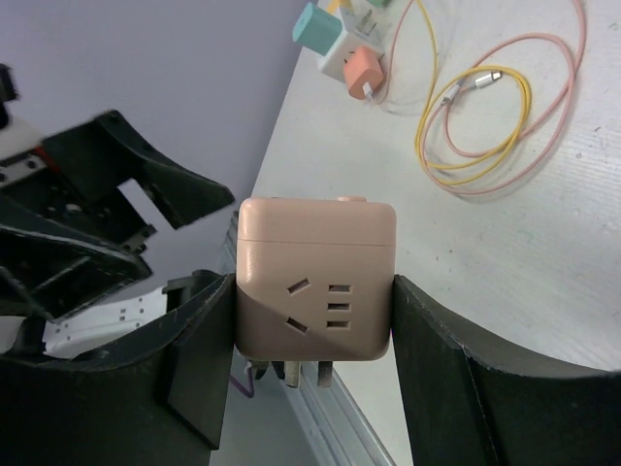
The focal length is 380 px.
Query: Relative to the camera, what is the 3D location of the teal plug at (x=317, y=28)? Give three values in cm along the axes x forward, y left, z up.
Result: [42.4, 0.1, 23.5]
Query: Express the location of the socket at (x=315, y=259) relative to the camera as a 3D vector in cm, with the axes being x forward, y left, z up.
Result: [12.8, 0.1, -0.7]
